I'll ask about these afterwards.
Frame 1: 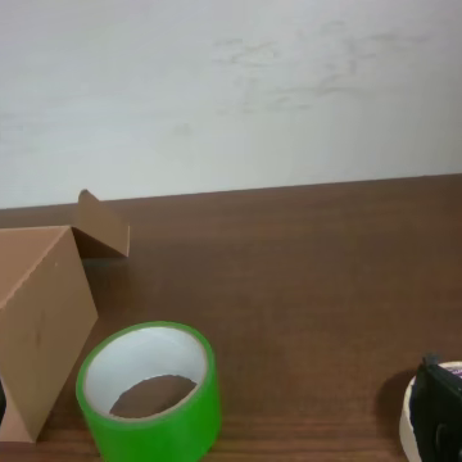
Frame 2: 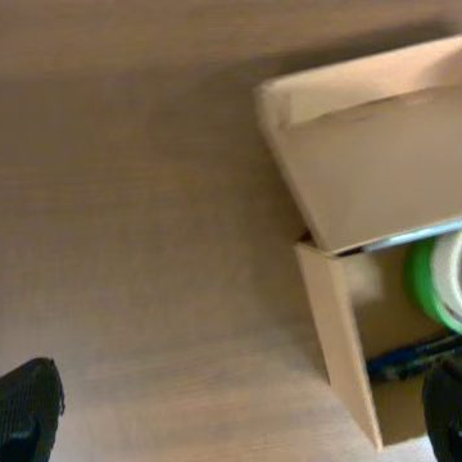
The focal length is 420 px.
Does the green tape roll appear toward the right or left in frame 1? Left.
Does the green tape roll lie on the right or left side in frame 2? Right.
